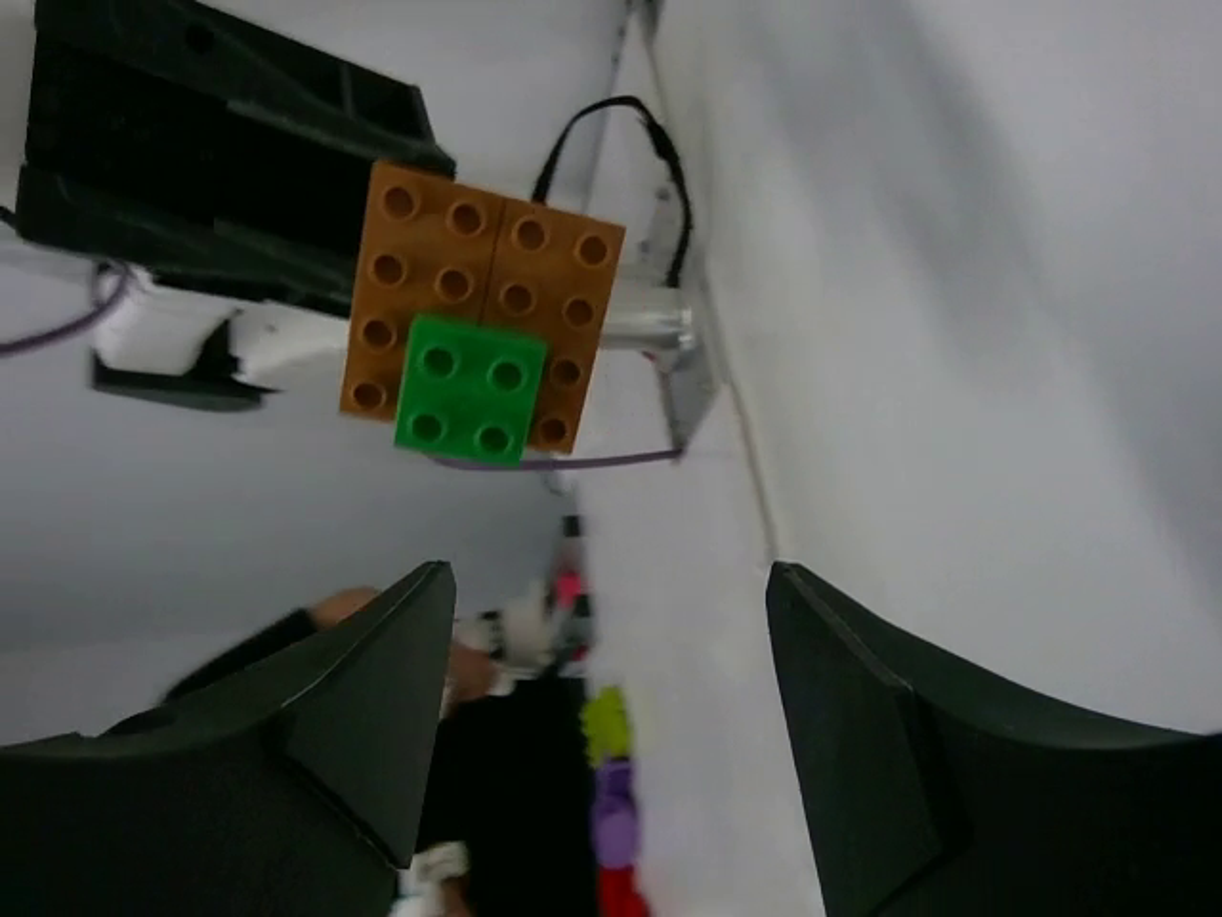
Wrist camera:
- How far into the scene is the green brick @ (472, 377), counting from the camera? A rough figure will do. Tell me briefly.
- Maybe 0.17 m.
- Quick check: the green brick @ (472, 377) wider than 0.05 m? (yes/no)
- No
